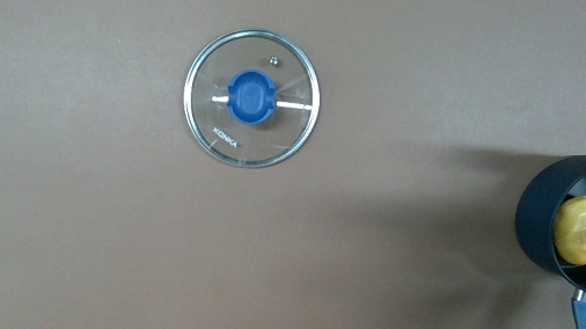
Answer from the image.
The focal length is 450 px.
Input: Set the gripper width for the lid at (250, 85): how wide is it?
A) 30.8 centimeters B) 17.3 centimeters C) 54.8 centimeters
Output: B
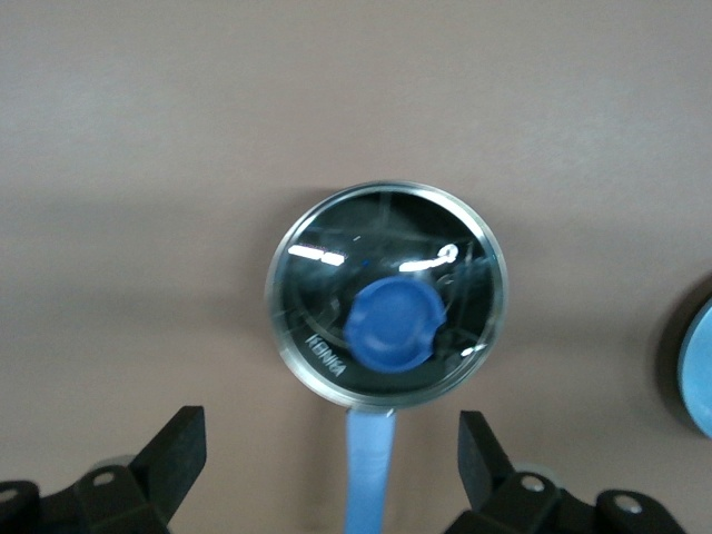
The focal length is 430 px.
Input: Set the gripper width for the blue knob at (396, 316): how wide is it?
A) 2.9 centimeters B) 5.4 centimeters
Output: B
